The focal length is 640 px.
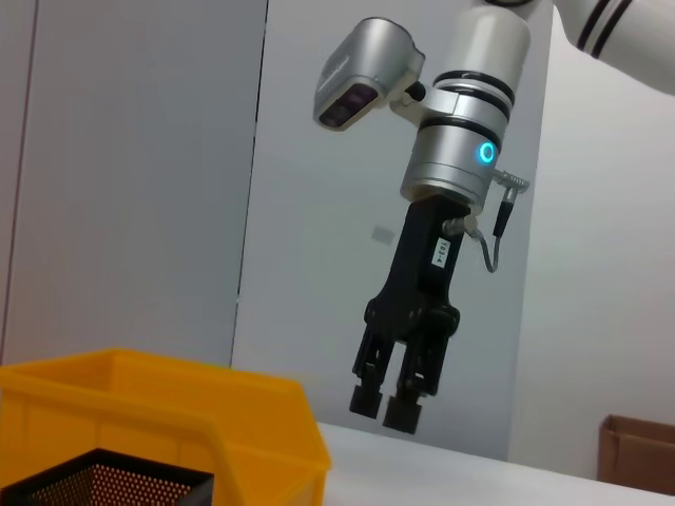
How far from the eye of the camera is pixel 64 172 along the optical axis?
59.1cm

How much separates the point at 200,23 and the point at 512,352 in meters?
0.59

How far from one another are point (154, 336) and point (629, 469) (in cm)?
207.5

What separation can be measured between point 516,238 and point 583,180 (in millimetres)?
1855

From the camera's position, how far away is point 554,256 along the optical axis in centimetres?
262.2

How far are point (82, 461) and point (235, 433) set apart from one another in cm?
20.6

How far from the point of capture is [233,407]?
1.752 ft

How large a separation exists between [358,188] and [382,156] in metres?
0.06

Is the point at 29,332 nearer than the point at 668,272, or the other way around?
the point at 29,332

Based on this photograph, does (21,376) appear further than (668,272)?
No

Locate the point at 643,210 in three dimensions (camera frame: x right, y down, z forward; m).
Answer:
(1.231, -0.180, 2.552)

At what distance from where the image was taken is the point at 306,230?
921 mm

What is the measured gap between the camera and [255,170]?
0.94 m

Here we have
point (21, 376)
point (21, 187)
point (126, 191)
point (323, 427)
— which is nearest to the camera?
point (21, 376)

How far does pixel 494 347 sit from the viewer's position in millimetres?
882

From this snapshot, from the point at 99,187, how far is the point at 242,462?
0.999 feet

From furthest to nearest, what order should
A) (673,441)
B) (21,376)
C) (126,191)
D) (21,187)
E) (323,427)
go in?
(673,441) → (323,427) → (126,191) → (21,187) → (21,376)

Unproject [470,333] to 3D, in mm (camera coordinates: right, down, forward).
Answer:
(193, 107, 886)

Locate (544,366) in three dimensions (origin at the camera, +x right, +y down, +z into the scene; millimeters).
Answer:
(877, 454, 2654)

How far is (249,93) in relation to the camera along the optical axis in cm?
92.3

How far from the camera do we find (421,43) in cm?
91.1

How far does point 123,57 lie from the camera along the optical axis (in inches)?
25.97

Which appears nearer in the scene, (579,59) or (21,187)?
(21,187)
